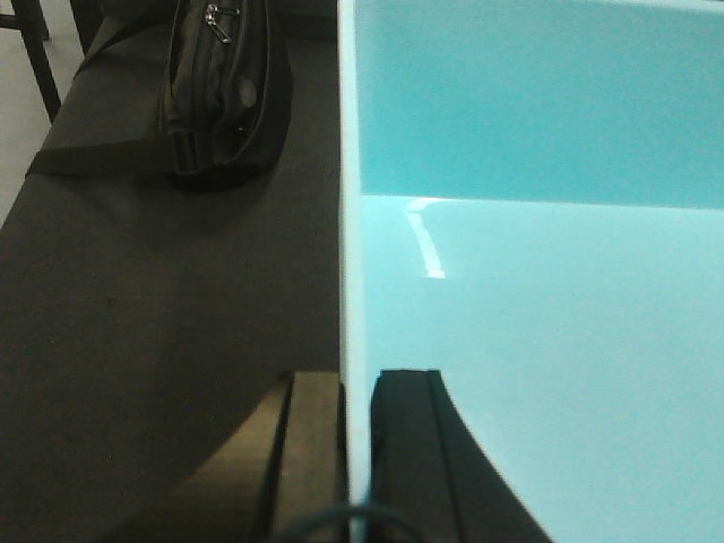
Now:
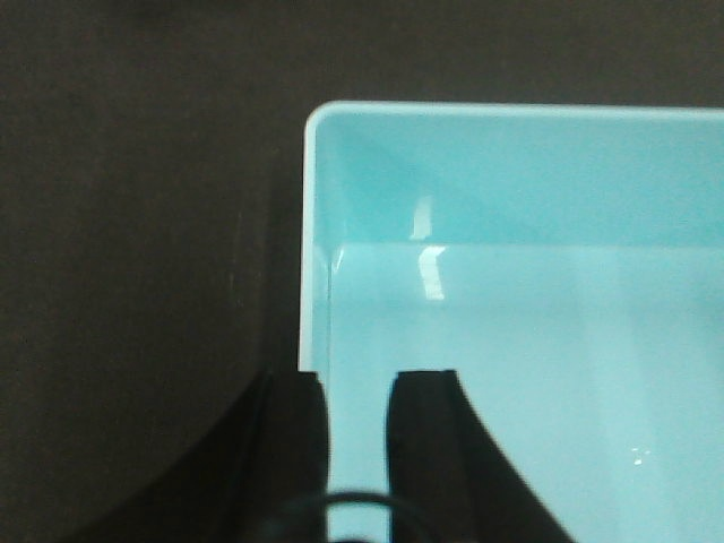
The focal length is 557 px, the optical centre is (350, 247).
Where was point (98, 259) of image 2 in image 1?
[166, 408]
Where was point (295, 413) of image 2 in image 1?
on the gripper
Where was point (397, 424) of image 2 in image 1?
on the gripper
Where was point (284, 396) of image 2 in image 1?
on the gripper
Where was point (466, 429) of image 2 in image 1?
on the gripper
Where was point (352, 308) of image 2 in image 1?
hidden
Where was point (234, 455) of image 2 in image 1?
on the gripper
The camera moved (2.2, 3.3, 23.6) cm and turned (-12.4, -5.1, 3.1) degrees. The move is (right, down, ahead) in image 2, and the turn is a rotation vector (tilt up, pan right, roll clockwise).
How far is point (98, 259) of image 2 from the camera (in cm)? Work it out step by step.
Match in image 1: (166, 408)
Lens distortion: small
Corrected for the turn = (166, 408) rotated by (12.4, 5.1, -3.1) degrees = (231, 289)
Parallax in x = 231 - 98 = 133 px
Pixels from centre = 231 - 350 = -119 px
Depth = (focal length * move right - pixels from centre * move ahead) / parallax = (557 * 2.2 - (-119) * 23.6) / 133 = (1225.4 - (-2808.4)) / 133 = 4033.8 / 133 = 30.3 cm
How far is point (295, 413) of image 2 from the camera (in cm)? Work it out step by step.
Match in image 1: it moves with the camera, so can't triangulate
Depth by eye ~ 9.3 cm
